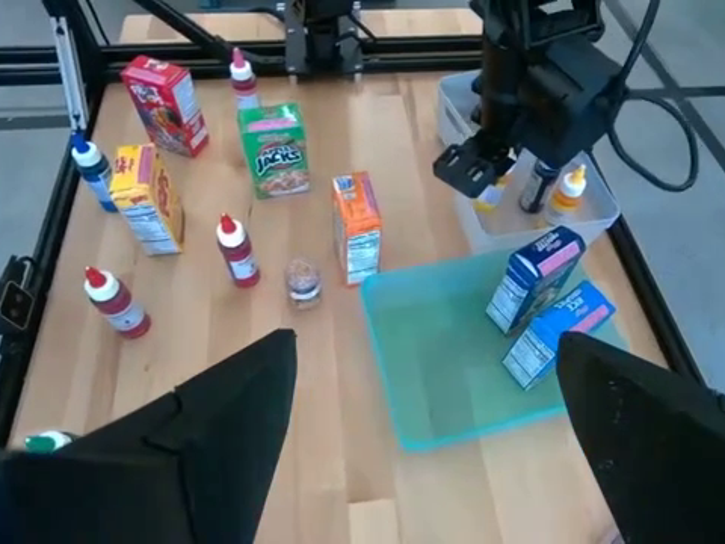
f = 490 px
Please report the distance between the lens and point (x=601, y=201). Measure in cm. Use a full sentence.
The depth of point (x=601, y=201) is 61.0 cm.

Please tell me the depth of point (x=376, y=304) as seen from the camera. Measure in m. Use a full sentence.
Measured from the camera, point (x=376, y=304) is 0.575 m away.

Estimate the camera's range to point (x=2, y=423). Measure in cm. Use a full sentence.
From the lens, point (x=2, y=423) is about 51.1 cm away.

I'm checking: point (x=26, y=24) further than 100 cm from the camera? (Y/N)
Y.

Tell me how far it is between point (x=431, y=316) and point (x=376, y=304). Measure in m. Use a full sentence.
The distance of point (x=431, y=316) from point (x=376, y=304) is about 0.067 m.

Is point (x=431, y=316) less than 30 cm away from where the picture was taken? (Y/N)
N.

